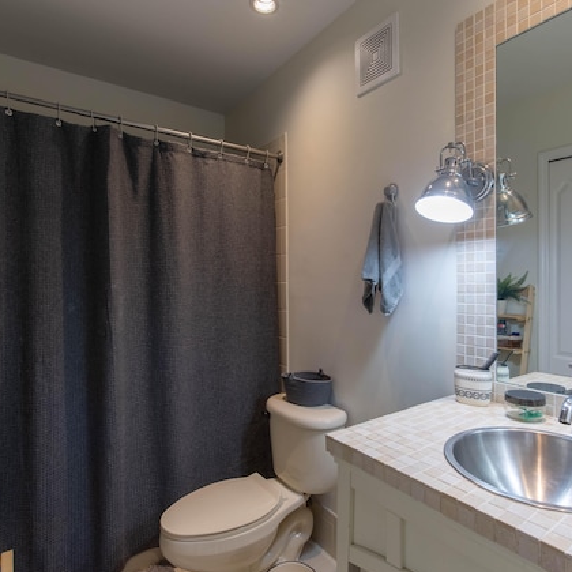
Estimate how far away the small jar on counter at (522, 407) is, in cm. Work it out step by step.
Opposite edges: (504, 402), (545, 402)
Physical size ~ 10.6 cm
Size in the image = 545 - 504 = 41 px
Focal length ~ 380 px
Depth = focal length * physical size / size in the image = 380 * 10.6 / 41 = 98.2 cm
